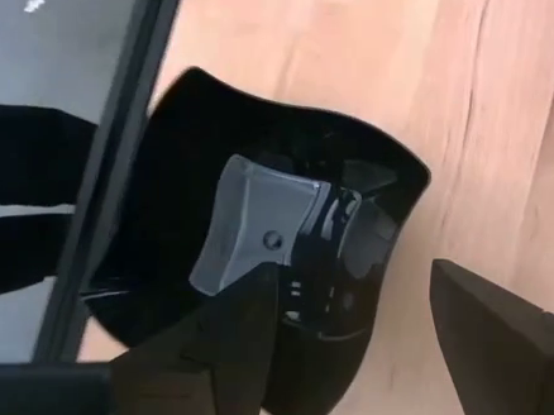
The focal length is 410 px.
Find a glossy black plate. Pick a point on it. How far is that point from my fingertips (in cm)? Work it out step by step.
Where the fingertips would meet: at (358, 278), depth: about 10.9 cm
Glossy black plate: at (283, 230), depth: about 14.9 cm
Ahead = object depth - fingertip depth = 14.9 - 10.9 = 4.0 cm
Right of the fingertips: about -2.3 cm
Down from the fingertips: about -1.0 cm
Distance = sqrt(ahead^2 + right^2 + down^2) = sqrt(4.0^2 + (-2.3)^2 + (-1.0)^2) = 4.7 cm
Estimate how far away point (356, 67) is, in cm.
15.4
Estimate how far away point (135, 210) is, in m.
0.135
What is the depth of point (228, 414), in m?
0.066
